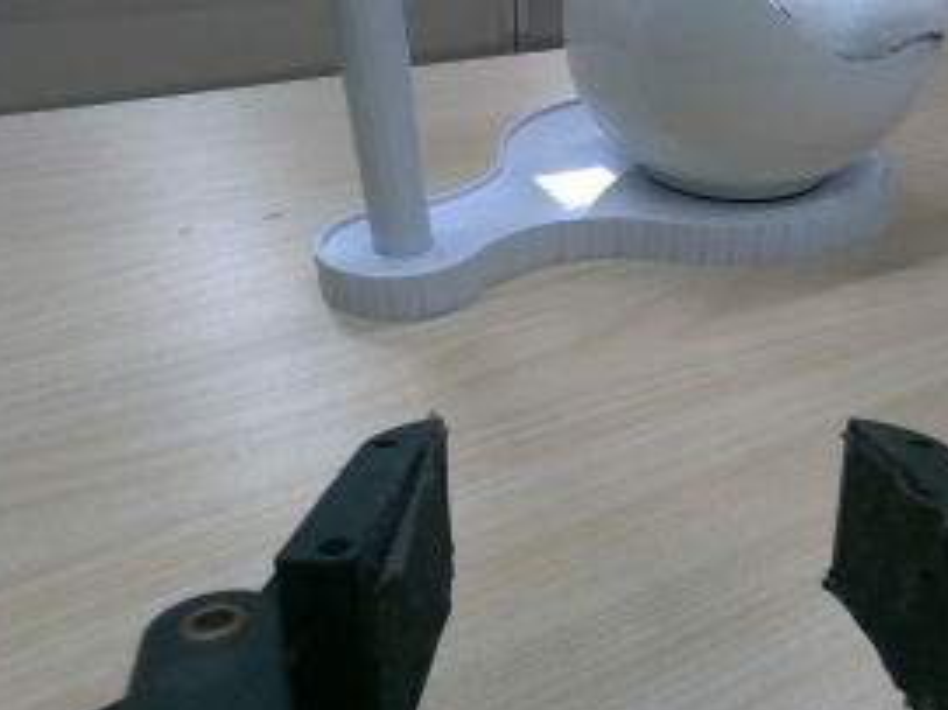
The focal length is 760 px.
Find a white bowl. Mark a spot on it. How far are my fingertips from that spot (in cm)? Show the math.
Where the fingertips would meet: at (648, 470), depth ~ 11.4 cm
White bowl: at (739, 113), depth ~ 23.7 cm
Forward = object depth - fingertip depth = 23.7 - 11.4 = 12.3 cm
Right of the fingertips ~ 3.9 cm
Down from the fingertips ~ -10.4 cm
Straight-line distance = sqrt(forward**2 + right**2 + down**2) = sqrt(12.3**2 + 3.9**2 + (-10.4)**2) = 16.6 cm
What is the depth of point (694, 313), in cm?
24.5
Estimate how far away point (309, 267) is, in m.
0.27
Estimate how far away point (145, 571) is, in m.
0.16
